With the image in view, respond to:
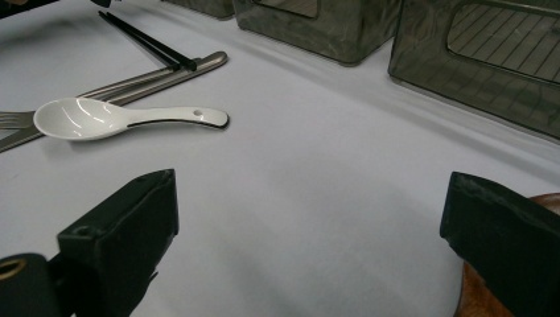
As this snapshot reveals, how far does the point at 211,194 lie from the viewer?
163mm

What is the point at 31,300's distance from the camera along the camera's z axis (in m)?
0.048

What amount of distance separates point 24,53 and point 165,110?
26.5 centimetres

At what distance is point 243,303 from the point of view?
12.3 centimetres

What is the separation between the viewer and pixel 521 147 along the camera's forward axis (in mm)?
159

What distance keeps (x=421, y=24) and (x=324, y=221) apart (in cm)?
13.4

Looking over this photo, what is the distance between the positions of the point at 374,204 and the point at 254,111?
10.7 cm

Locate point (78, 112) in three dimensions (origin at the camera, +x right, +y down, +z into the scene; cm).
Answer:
(-14.5, -3.4, 20.6)

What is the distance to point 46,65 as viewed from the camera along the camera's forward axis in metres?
0.300

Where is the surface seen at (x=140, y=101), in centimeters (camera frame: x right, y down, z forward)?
(-11.3, -4.8, 23.2)

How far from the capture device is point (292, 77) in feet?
0.752

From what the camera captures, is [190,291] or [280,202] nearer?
[190,291]

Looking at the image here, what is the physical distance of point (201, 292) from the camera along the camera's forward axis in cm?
12.8

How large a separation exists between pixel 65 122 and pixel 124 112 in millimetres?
42

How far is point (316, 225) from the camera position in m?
0.143

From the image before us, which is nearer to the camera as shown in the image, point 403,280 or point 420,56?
point 403,280

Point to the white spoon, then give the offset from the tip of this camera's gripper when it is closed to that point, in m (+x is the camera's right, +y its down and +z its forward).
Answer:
(112, 119), offset (-0.128, -0.037, 0.091)

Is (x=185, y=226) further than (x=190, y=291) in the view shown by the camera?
Yes
